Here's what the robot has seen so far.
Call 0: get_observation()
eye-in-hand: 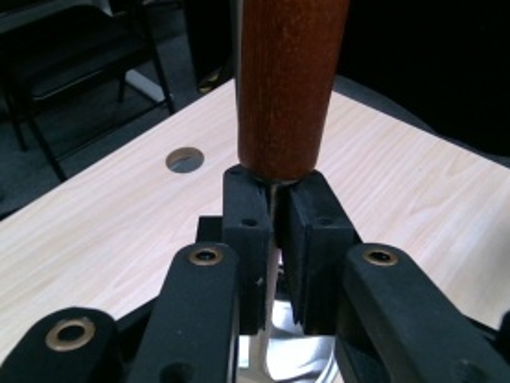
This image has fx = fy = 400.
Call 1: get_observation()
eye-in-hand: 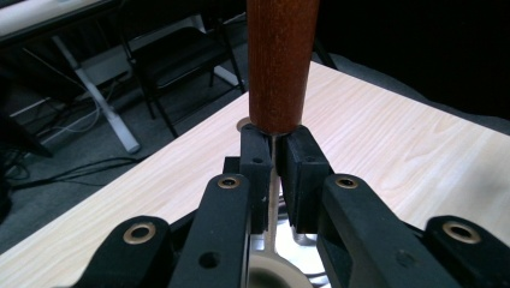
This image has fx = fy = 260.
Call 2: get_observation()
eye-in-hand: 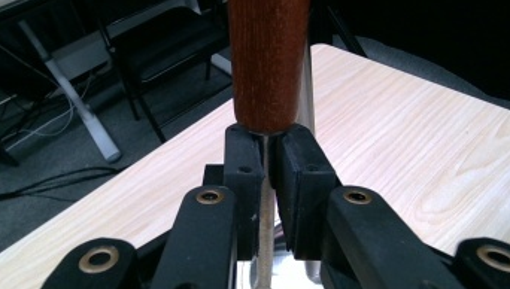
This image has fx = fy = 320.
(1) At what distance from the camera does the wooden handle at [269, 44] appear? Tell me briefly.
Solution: 0.083 m or so.
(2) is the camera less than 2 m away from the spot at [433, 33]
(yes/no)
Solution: yes
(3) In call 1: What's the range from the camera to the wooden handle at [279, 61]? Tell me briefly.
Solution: 0.081 m, roughly.
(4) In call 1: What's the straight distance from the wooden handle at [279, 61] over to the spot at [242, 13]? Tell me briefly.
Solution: They're about 2.462 m apart.
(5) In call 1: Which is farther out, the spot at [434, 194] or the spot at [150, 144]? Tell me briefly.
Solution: It's the spot at [150, 144].
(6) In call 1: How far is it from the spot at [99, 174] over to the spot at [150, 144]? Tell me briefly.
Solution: Approximately 0.298 m.
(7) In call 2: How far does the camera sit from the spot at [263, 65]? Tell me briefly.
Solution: 0.086 m from the camera.
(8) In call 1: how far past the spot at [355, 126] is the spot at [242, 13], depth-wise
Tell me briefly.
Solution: Approximately 1.801 m.
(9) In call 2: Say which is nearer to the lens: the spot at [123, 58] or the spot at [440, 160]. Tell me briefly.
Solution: The spot at [440, 160] is in front.
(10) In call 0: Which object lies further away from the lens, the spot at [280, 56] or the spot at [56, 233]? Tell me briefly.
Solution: The farther one is the spot at [56, 233].
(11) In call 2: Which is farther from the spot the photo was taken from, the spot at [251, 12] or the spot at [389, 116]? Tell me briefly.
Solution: The spot at [389, 116], I'd say.
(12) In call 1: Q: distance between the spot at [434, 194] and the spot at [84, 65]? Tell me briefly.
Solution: Just about 1.636 m.
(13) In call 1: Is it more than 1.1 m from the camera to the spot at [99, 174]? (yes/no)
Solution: yes
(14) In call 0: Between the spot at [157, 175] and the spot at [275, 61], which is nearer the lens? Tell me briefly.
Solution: The spot at [275, 61] is closest.
